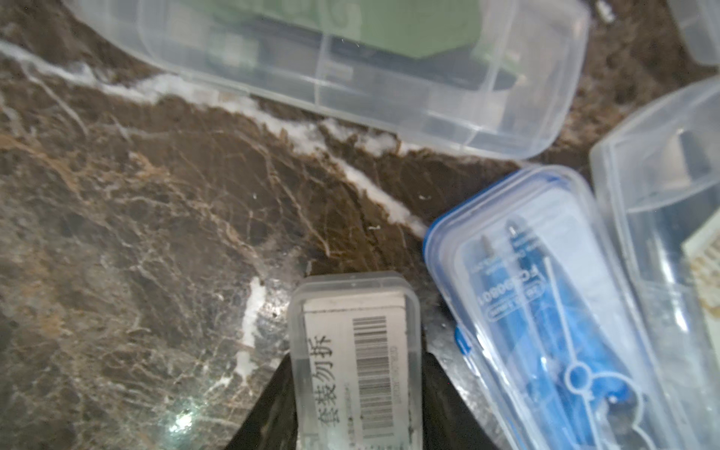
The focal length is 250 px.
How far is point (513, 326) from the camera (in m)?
0.077
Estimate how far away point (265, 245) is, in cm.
8.9
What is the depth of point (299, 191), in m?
0.086
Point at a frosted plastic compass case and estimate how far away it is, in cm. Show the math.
Position in the image: (523, 264)
Endpoints: (468, 362), (631, 296)
Size in the image = √((631 - 468)² + (362 - 296)²) = 176 px
Actual size ≈ 5.4 cm
Depth = focal length × actual size / size in the image = 250 × 5.4 / 176 = 7.7 cm
